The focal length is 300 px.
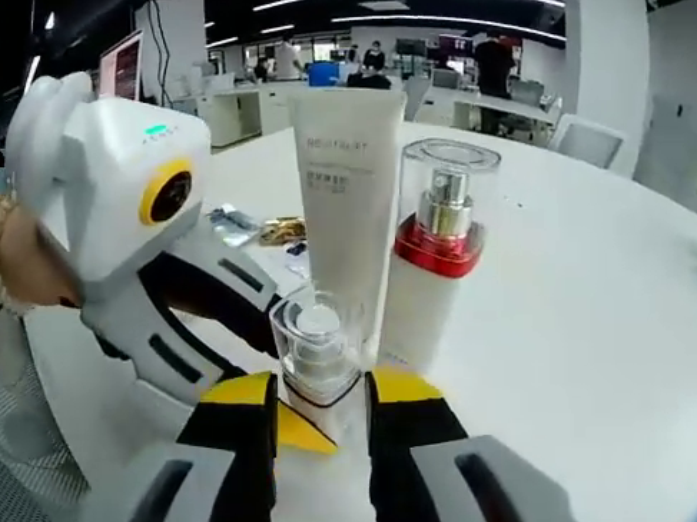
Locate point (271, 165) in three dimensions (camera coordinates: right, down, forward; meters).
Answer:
(-0.165, -0.207, 0.616)

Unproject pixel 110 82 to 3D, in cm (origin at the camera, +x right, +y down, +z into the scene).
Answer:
(-65.6, -49.5, 53.7)

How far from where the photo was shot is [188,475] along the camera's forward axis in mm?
46

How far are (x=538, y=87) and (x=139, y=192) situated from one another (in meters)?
4.111

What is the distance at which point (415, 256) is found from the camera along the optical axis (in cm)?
12.9

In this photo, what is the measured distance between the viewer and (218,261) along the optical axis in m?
0.148

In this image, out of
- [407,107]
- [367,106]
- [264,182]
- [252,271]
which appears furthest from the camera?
[407,107]

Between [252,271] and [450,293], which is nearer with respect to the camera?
[450,293]

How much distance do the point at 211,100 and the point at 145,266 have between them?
3788mm

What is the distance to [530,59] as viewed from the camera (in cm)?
401.1

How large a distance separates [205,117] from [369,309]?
386.7cm

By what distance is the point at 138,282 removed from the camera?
0.362 feet

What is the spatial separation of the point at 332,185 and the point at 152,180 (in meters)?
0.088

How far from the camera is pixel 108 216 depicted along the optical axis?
0.072 meters

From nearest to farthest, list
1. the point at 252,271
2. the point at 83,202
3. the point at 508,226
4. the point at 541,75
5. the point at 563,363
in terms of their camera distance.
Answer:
the point at 83,202 < the point at 252,271 < the point at 563,363 < the point at 508,226 < the point at 541,75

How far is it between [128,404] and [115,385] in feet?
0.086

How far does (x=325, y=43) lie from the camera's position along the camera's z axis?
4.893m

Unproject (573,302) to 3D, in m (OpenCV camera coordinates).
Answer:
(0.252, 0.050, 0.268)

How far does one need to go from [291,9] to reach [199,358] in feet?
21.199

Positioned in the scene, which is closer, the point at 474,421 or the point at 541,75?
the point at 474,421

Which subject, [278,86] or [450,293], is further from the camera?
[278,86]

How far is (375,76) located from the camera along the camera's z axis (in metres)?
2.321

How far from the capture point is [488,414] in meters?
0.185
